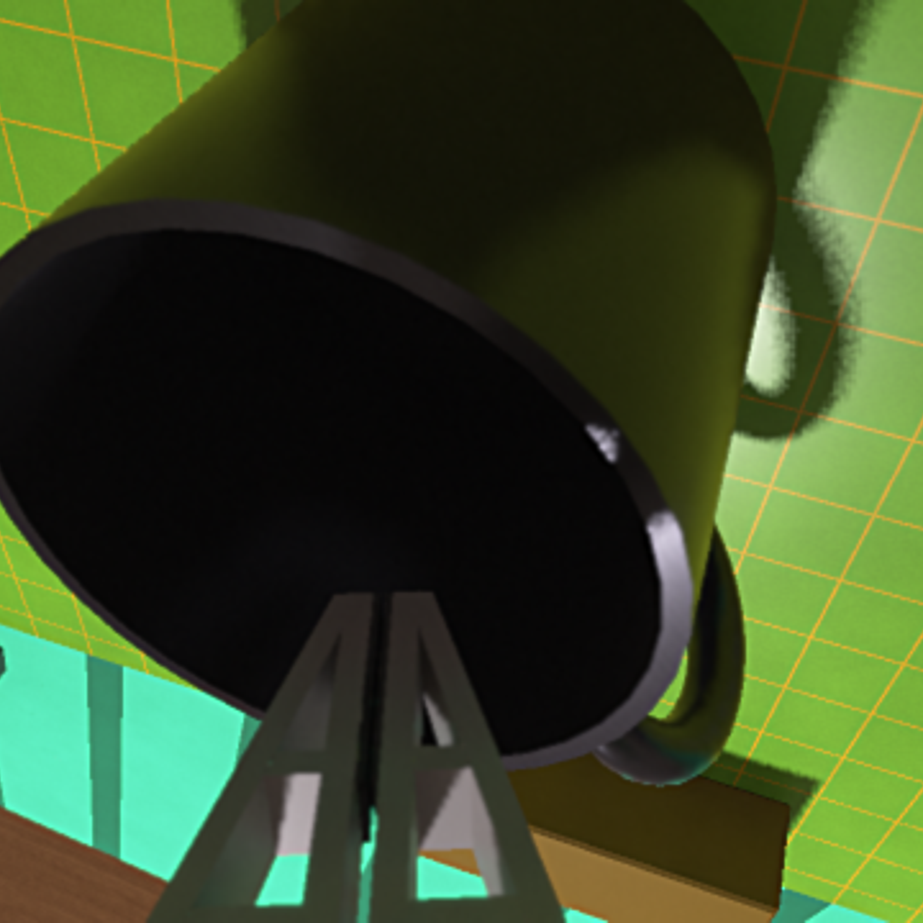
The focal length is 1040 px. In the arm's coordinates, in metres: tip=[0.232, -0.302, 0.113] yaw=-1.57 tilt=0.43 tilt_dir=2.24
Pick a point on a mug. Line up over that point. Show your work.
Mug: at (380, 411)
Spot straight below the gripper: (543, 292)
Gap right in the image ≈ -0.028 m
Gap up in the image ≈ -0.024 m
Image right, in the arm's axes = (cos(yaw), sin(yaw)) = (cos(-1.57), sin(-1.57)) = (0.001, -1.000)
Image up, in the arm's axes = (-sin(yaw), cos(yaw)) = (1.000, 0.001)
Move = gap right × image right + gap up × image up = -0.028 × (0.001, -1.000) + (-0.024) × (1.000, 0.001) = (-0.024, 0.028) m
Target = tip + move = (0.232, -0.302) + (-0.024, 0.028) = (0.208, -0.274) m
Length of the move = √((-0.024)² + 0.028²) = 0.037 m
Lined up already (within 0.02 m)? 0.037 ≥ 0.02, so no
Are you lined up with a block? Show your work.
Block: at (649, 844)
Spot straight below the gripper: (543, 292)
Gap right in the image ≈ 0.037 m
Gap up in the image ≈ -0.145 m
Image right, in the arm's axes = (cos(yaw), sin(yaw)) = (cos(-1.57), sin(-1.57)) = (0.001, -1.000)
Image up, in the arm's axes = (-sin(yaw), cos(yaw)) = (1.000, 0.001)
Move = gap right × image right + gap up × image up = 0.037 × (0.001, -1.000) + (-0.145) × (1.000, 0.001) = (-0.145, -0.037) m
Target = tip + move = (0.232, -0.302) + (-0.145, -0.037) = (0.087, -0.339) m
Length of the move = √((-0.145)² + (-0.037)²) = 0.150 m
Lined up (within 0.02 m)? 0.150 ≥ 0.02, so no
